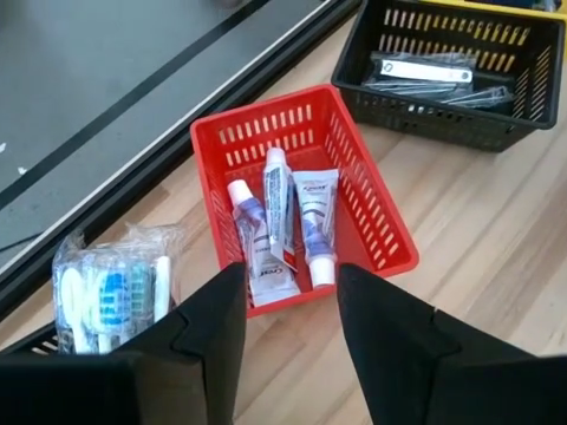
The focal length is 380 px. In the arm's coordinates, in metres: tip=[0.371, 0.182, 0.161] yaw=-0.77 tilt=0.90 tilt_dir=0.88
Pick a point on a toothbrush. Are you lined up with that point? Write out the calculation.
Toothbrush: pixel (71, 282)
Where the gripper would land, going straight down: (302, 375)
Error right in the image ≈ -0.119 m
Error up in the image ≈ 0.035 m
Image right, in the arm's axes = (cos(yaw), sin(yaw)) = (cos(-0.77), sin(-0.77)) = (0.718, -0.696)
Image up, in the arm's axes = (-sin(yaw), cos(yaw)) = (0.696, 0.718)
Move = error right × image right + error up × image up = -0.119 × (0.718, -0.696) + 0.035 × (0.696, 0.718) = (-0.061, 0.108) m
Goal = tip + move = (0.371, 0.182) + (-0.061, 0.108) = (0.310, 0.290) m
Length of the move = √((-0.061)² + 0.108²) = 0.124 m
Lined up (within 0.02 m)? 0.124 ≥ 0.02, so no
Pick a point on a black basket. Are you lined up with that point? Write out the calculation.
Black basket: pixel (514, 43)
Where the gripper would land, going straight down: (302, 375)
Error right in the image ≈ 0.189 m
Error up in the image ≈ 0.243 m
Image right, in the arm's axes = (cos(yaw), sin(yaw)) = (cos(-0.77), sin(-0.77)) = (0.718, -0.696)
Image up, in the arm's axes = (-sin(yaw), cos(yaw)) = (0.696, 0.718)
Move = error right × image right + error up × image up = 0.189 × (0.718, -0.696) + 0.243 × (0.696, 0.718) = (0.305, 0.043) m
Goal = tip + move = (0.371, 0.182) + (0.305, 0.043) = (0.676, 0.225) m
Length of the move = √(0.305² + 0.043²) = 0.308 m
Lined up (within 0.02 m)? 0.308 ≥ 0.02, so no
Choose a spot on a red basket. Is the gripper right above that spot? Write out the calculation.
Red basket: pixel (301, 122)
Where the gripper would land, going straight down: (302, 375)
Error right in the image ≈ 0.011 m
Error up in the image ≈ 0.181 m
Image right, in the arm's axes = (cos(yaw), sin(yaw)) = (cos(-0.77), sin(-0.77)) = (0.718, -0.696)
Image up, in the arm's axes = (-sin(yaw), cos(yaw)) = (0.696, 0.718)
Move = error right × image right + error up × image up = 0.011 × (0.718, -0.696) + 0.181 × (0.696, 0.718) = (0.134, 0.122) m
Goal = tip + move = (0.371, 0.182) + (0.134, 0.122) = (0.505, 0.304) m
Length of the move = √(0.134² + 0.122²) = 0.181 m
Lined up (within 0.02 m)? 0.181 ≥ 0.02, so no
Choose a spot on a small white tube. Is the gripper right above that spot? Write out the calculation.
Small white tube: pixel (315, 182)
Where the gripper would land, going straight down: (302, 375)
Error right in the image ≈ 0.019 m
Error up in the image ≈ 0.135 m
Image right, in the arm's axes = (cos(yaw), sin(yaw)) = (cos(-0.77), sin(-0.77)) = (0.718, -0.696)
Image up, in the arm's axes = (-sin(yaw), cos(yaw)) = (0.696, 0.718)
Move = error right × image right + error up × image up = 0.019 × (0.718, -0.696) + 0.135 × (0.696, 0.718) = (0.108, 0.084) m
Goal = tip + move = (0.371, 0.182) + (0.108, 0.084) = (0.479, 0.266) m
Length of the move = √(0.108² + 0.084²) = 0.137 m
Lined up (within 0.02 m)? 0.137 ≥ 0.02, so no
